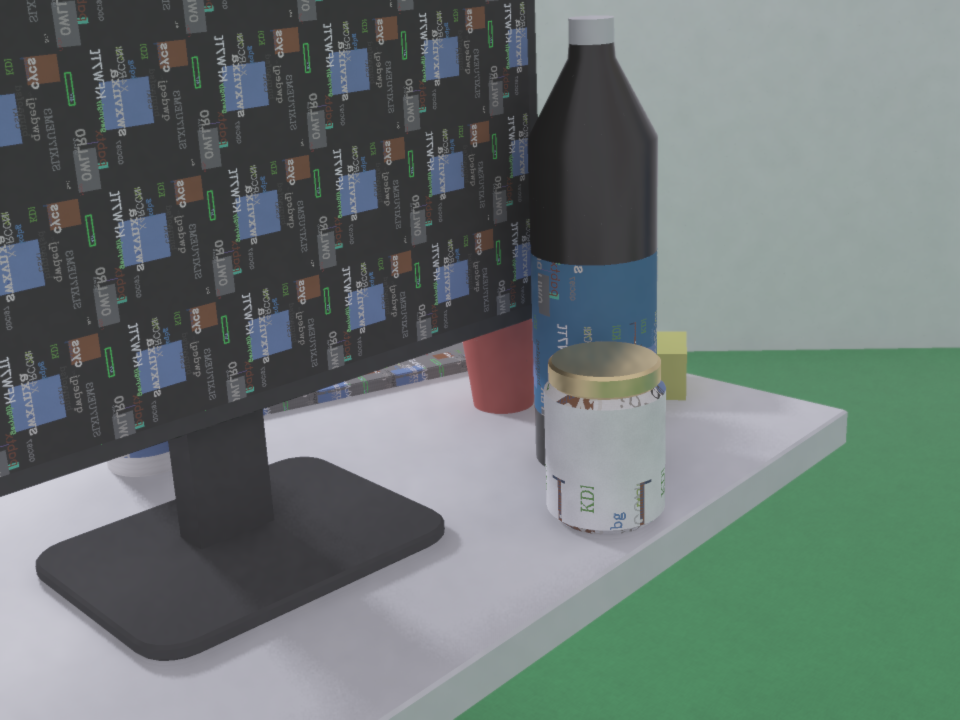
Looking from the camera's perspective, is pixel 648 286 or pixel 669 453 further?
pixel 669 453

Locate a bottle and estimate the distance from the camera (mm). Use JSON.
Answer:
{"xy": [591, 208], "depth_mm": 832}

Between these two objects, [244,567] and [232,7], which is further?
[244,567]

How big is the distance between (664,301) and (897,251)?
0.69m

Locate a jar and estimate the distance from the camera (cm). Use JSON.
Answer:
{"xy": [605, 437], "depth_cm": 78.8}

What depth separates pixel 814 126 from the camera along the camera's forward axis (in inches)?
141.92

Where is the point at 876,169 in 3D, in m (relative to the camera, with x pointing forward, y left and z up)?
(3.633, -1.131, 0.543)

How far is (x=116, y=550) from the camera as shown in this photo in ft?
2.63

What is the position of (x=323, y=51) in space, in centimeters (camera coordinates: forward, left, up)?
(76.7, 9.4, 18.6)

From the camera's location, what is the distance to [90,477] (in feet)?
3.06

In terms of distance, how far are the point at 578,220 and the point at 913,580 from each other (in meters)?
1.94

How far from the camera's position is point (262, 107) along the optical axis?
0.75m

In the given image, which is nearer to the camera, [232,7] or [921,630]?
[232,7]

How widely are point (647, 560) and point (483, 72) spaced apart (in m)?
0.34

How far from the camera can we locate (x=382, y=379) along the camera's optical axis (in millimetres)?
1077

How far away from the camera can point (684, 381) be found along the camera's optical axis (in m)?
1.02

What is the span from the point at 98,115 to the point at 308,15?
14.7 centimetres

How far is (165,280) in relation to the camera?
727mm

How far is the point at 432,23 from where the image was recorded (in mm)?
820
